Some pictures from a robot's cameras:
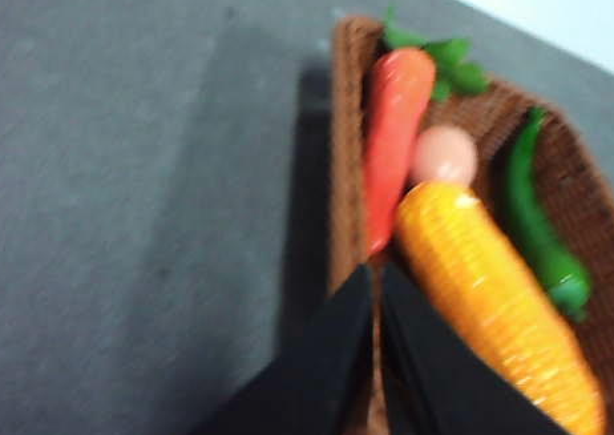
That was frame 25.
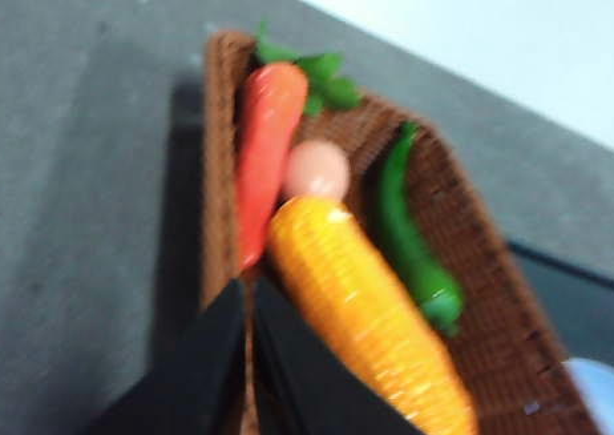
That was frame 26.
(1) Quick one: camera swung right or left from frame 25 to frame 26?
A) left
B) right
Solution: B) right
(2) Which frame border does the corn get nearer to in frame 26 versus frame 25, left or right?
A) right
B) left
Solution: B) left
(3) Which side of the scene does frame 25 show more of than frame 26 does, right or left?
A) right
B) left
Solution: B) left
